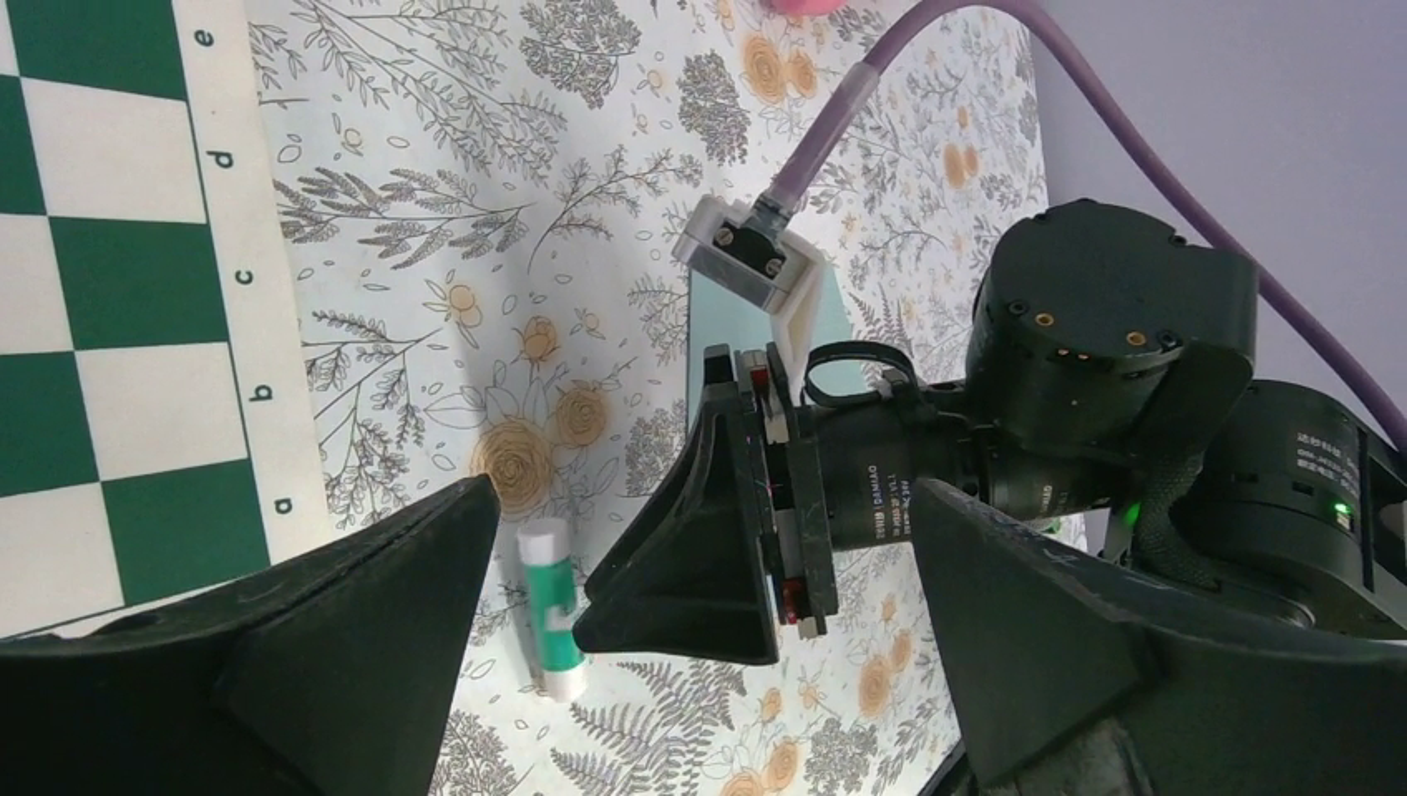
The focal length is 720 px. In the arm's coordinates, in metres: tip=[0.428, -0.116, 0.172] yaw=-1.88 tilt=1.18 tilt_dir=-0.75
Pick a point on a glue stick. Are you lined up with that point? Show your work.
Glue stick: pixel (545, 538)
Where the gripper would land if lowered straight down: (384, 491)
Offset right in the image ≈ 0.067 m
Offset up in the image ≈ -0.020 m
Image right, in the arm's axes = (cos(yaw), sin(yaw)) = (cos(-1.88), sin(-1.88)) = (-0.304, -0.953)
Image up, in the arm's axes = (-sin(yaw), cos(yaw)) = (0.953, -0.304)
Move = offset right * image right + offset up * image up = 0.067 * (-0.304, -0.953) + (-0.020) * (0.953, -0.304) = (-0.039, -0.058) m
Goal = tip + move = (0.428, -0.116) + (-0.039, -0.058) = (0.389, -0.174) m
Length of the move = sqrt((-0.039)^2 + (-0.058)^2) = 0.070 m
Lined up (within 0.02 m)? 0.070 >= 0.02, so no
